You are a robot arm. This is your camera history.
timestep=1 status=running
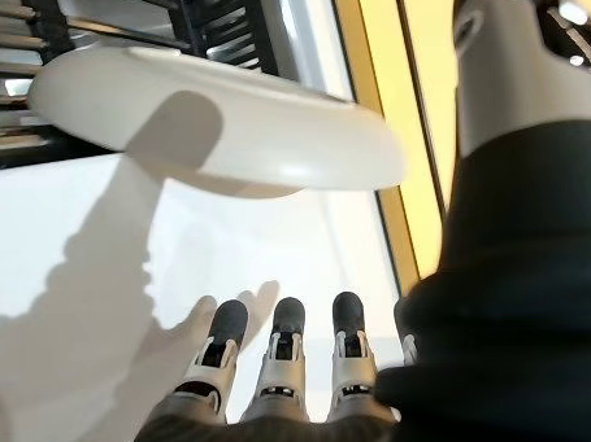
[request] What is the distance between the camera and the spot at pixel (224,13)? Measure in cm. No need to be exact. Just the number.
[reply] 30
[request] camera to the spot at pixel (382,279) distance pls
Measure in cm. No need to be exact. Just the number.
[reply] 36
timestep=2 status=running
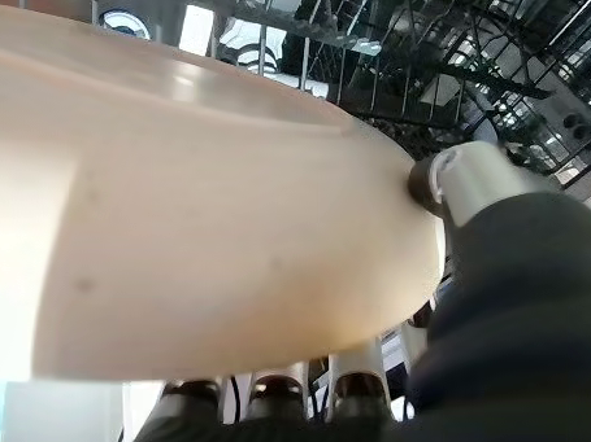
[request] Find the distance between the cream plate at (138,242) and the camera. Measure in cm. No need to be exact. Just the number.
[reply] 7
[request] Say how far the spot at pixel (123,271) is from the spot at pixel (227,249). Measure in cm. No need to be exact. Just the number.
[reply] 2
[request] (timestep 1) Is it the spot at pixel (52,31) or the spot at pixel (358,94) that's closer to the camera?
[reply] spot at pixel (52,31)
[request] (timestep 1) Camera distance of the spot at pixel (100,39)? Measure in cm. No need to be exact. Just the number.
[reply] 25
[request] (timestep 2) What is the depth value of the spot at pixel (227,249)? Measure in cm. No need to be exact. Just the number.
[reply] 8
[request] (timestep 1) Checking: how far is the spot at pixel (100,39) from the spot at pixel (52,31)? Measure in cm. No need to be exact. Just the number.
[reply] 3
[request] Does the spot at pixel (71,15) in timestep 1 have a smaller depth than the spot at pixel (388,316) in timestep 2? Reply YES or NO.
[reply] NO.
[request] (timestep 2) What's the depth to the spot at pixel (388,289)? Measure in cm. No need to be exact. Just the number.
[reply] 10
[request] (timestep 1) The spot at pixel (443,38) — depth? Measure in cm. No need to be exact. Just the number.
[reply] 40
